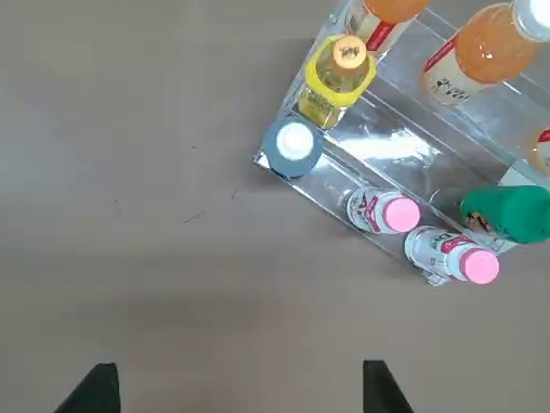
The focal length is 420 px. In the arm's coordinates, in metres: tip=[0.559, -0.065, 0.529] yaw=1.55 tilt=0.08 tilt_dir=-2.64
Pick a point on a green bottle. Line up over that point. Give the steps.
Green bottle: at (524, 215)
Going straight down, the gripper lands at: (276, 236)
Offset right in the picture: about 0.265 m
Offset up in the picture: about 0.043 m
Picture right, in the arm's axes = (cos(yaw), sin(yaw)) = (cos(1.55), sin(1.55)) = (0.021, 1.000)
Picture up, in the arm's axes = (-sin(yaw), cos(yaw)) = (-1.000, 0.021)
Move = offset right * picture right + offset up * picture up = 0.265 * (0.021, 1.000) + 0.043 * (-1.000, 0.021) = (-0.037, 0.266) m
Target = tip + move = (0.559, -0.065) + (-0.037, 0.266) = (0.522, 0.201) m
Distance to move = sqrt((-0.037)^2 + 0.266^2) = 0.269 m
Already lined up (within 0.02 m)? 0.269 >= 0.02, so no
